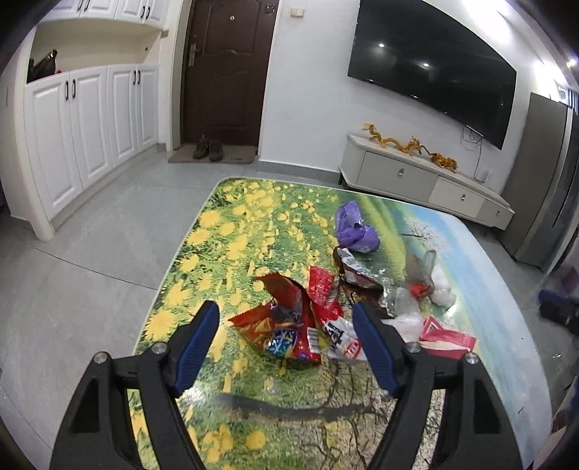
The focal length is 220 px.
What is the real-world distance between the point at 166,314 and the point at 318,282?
6.06 inches

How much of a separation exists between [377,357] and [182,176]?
1672 mm

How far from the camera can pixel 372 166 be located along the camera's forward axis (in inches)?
48.70

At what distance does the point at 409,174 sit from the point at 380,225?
1178mm

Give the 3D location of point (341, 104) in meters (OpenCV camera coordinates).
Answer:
(0.372, -0.943, 1.260)

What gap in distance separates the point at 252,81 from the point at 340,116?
98.9cm

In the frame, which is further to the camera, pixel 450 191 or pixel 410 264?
pixel 450 191

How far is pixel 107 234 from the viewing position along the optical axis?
2.918 feet

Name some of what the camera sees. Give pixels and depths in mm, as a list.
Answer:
- brown wrapper [356,271]: 213 mm
- purple bag [356,231]: 264 mm
- table [188,260]: 240 mm
- white packet [344,340]: 161 mm
- red wrapper [320,289]: 212 mm
- flat pink box [449,338]: 163 mm

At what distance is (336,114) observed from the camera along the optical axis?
131.1cm

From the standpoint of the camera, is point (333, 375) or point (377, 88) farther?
point (377, 88)

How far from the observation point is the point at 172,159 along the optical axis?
1.675 m

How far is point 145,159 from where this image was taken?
1.670 meters

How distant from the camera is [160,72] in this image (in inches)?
52.95

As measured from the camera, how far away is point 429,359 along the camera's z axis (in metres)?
0.064

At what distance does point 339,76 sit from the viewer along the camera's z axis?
44.41 inches

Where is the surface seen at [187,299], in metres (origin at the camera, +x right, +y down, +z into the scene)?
(-0.099, 0.056, 0.201)
